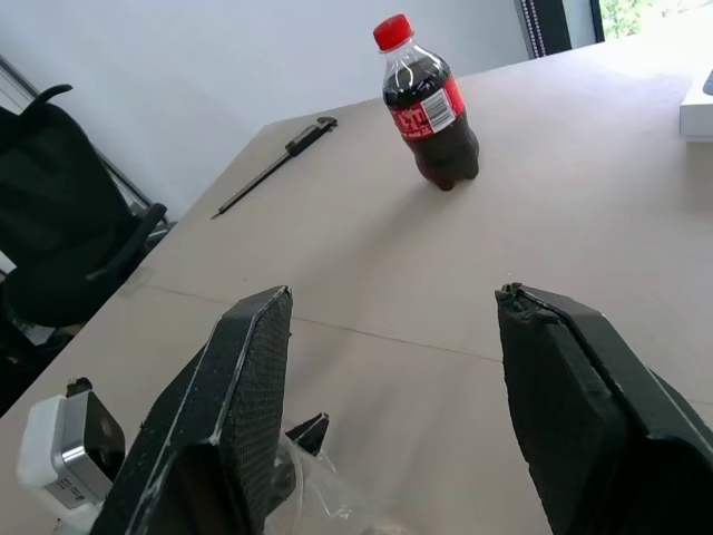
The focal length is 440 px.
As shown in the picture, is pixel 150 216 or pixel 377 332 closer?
pixel 377 332

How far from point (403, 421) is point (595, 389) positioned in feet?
0.73

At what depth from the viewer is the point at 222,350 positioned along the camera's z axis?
0.07 metres

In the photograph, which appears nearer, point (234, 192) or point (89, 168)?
point (234, 192)

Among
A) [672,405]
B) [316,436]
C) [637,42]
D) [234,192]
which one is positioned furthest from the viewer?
[234,192]

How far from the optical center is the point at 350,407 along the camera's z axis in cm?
29.8

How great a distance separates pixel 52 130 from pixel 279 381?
105.0 centimetres

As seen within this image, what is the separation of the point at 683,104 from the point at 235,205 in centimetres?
52.5

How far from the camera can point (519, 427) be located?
8.7cm

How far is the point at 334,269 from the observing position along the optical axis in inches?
16.15

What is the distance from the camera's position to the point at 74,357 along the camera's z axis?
0.58 metres

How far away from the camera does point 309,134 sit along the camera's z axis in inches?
25.08

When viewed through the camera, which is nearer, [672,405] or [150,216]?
[672,405]

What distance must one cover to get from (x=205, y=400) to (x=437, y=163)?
343 millimetres

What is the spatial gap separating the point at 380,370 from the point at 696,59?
0.35 metres

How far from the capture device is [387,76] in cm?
35.2

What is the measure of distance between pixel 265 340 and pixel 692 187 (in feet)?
1.03

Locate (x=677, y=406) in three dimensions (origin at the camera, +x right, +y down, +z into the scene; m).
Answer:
(0.044, 0.019, 0.059)

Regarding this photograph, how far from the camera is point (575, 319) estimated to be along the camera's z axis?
73 millimetres

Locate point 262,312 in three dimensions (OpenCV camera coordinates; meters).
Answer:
(-0.016, 0.008, 0.080)

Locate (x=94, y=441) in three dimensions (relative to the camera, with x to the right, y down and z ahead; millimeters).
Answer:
(-100, 68, 169)

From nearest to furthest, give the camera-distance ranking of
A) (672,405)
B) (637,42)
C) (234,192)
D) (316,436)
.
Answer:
(672,405)
(316,436)
(637,42)
(234,192)

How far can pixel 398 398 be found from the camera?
284 millimetres
